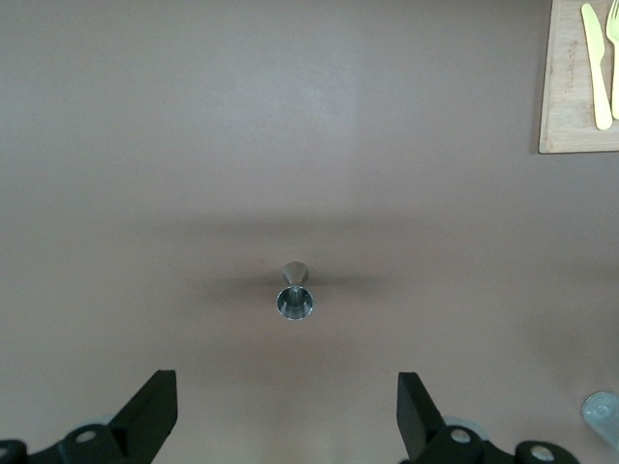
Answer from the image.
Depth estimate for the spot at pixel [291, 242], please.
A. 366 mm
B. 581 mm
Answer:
B. 581 mm
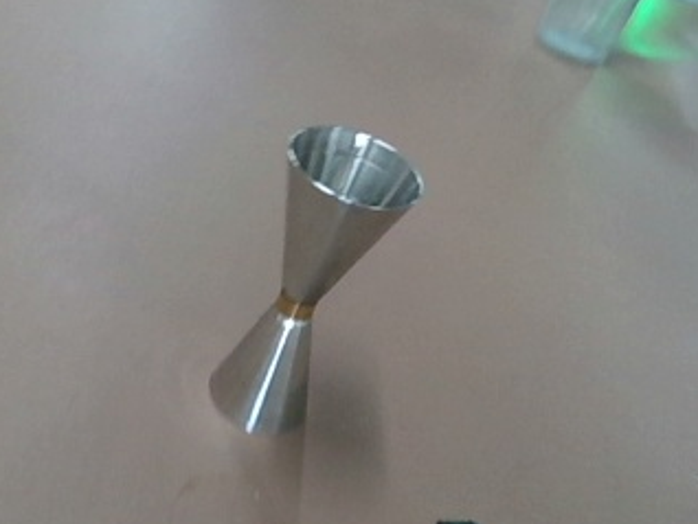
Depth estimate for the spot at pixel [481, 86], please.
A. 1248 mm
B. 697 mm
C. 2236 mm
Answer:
B. 697 mm
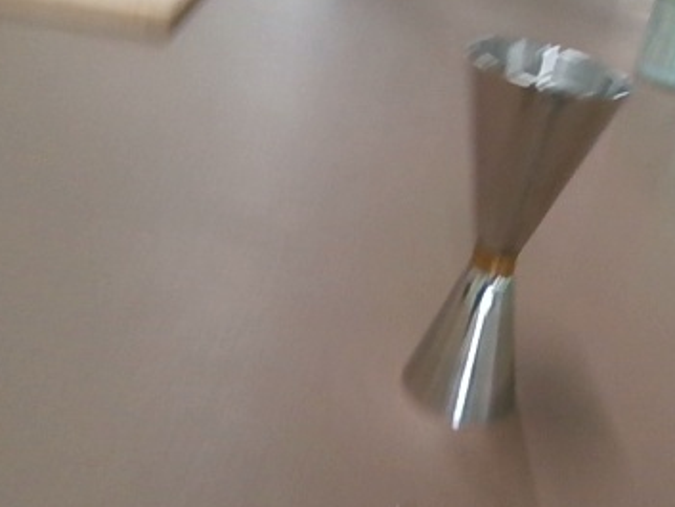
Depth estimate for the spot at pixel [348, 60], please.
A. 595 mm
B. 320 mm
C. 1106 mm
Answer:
A. 595 mm
